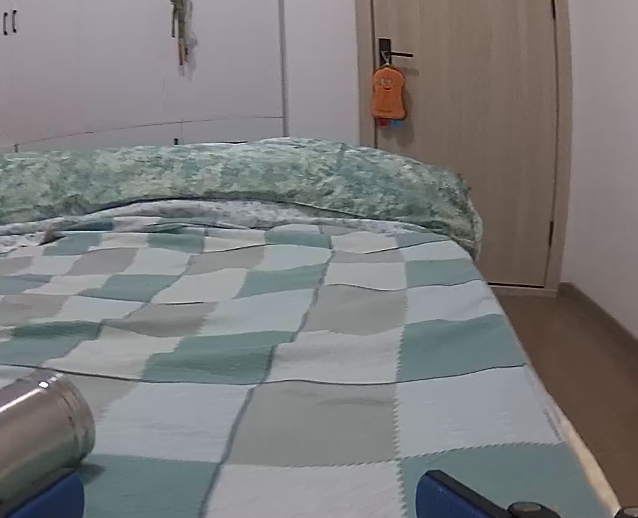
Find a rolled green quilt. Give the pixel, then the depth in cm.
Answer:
[147, 181], 97.7 cm

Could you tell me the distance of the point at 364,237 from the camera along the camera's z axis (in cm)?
81.0

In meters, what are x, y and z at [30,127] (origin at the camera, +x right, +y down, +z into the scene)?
(-1.363, -0.703, 2.152)

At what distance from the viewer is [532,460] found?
24.6 centimetres

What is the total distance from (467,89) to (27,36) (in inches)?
80.47

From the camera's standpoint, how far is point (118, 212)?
0.929 meters

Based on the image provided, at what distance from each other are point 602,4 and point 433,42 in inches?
30.39

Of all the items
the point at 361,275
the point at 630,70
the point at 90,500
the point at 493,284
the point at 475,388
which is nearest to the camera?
the point at 90,500

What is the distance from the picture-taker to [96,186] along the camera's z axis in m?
0.990

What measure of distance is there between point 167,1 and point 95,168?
1.379 metres

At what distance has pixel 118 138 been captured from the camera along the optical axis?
215.0 cm

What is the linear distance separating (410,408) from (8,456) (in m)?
0.242

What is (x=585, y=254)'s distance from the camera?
199.8 cm

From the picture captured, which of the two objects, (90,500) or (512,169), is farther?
(512,169)

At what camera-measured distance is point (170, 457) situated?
0.901 ft

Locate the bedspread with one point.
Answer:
(317, 406)

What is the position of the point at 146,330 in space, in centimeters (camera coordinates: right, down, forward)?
(-17.0, 6.8, 48.0)

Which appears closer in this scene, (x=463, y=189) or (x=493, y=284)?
(x=463, y=189)

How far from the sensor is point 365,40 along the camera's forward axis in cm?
202.0
